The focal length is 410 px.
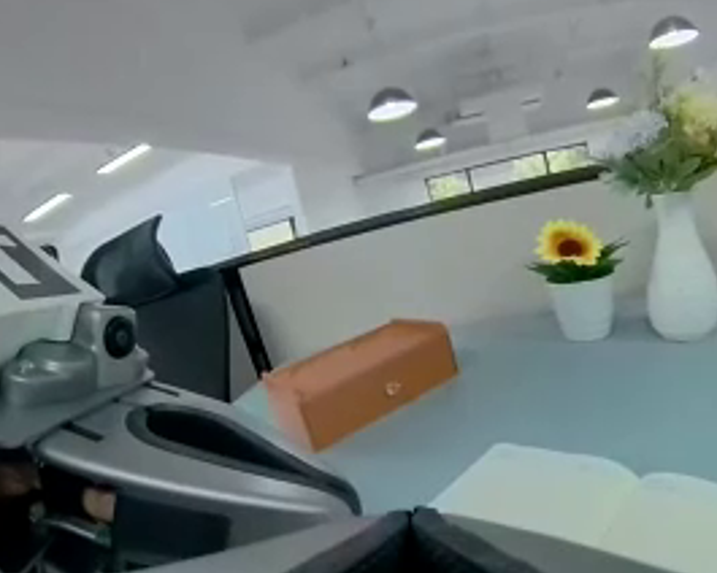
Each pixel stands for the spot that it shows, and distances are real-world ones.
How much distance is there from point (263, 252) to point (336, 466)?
0.602 meters

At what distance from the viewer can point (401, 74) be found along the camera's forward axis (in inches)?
181.60

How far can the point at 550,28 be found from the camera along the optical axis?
403.7 centimetres

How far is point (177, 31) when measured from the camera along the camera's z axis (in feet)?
10.524

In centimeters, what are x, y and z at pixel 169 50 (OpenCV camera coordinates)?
(-167.1, -203.8, 320.3)

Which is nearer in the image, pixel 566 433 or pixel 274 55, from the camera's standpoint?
pixel 566 433

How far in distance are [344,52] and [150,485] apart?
485.9 centimetres

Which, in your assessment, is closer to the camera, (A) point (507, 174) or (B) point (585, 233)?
(B) point (585, 233)

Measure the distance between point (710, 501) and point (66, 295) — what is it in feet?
1.317

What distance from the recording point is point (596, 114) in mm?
4985

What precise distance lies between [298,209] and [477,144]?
2.672 meters

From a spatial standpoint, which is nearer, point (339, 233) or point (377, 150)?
point (339, 233)

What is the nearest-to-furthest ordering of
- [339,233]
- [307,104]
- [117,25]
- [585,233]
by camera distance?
[585,233], [339,233], [117,25], [307,104]

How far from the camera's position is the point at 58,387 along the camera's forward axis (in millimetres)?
132

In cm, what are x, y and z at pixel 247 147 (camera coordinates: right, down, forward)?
(-125.2, -155.0, 446.0)

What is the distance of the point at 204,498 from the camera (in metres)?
0.113

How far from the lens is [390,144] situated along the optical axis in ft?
18.210

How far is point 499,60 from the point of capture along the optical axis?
454.7 cm

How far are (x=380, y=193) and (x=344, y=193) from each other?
0.540m

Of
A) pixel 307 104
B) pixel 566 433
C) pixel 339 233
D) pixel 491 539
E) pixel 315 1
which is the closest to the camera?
pixel 491 539

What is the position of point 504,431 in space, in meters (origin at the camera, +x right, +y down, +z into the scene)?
(0.151, 0.152, 0.392)

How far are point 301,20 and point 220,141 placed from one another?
146.2cm

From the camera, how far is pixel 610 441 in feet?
1.025
